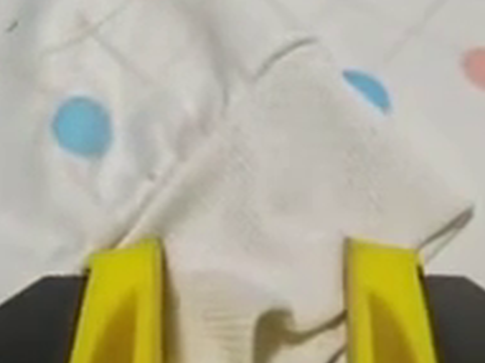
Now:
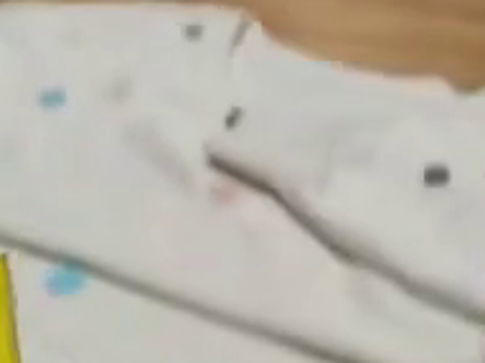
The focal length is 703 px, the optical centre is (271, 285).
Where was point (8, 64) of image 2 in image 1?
out of view
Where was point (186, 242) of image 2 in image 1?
out of view
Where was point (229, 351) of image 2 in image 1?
out of view
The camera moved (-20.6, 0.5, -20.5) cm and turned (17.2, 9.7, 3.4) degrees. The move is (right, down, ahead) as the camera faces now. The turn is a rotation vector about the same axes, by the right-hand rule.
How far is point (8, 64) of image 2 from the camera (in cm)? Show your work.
In image 1: out of view, so can't triangulate
Depth by eye ≈ 59.4 cm
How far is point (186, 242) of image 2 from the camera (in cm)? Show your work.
In image 1: out of view, so can't triangulate
Depth by eye ≈ 47.5 cm
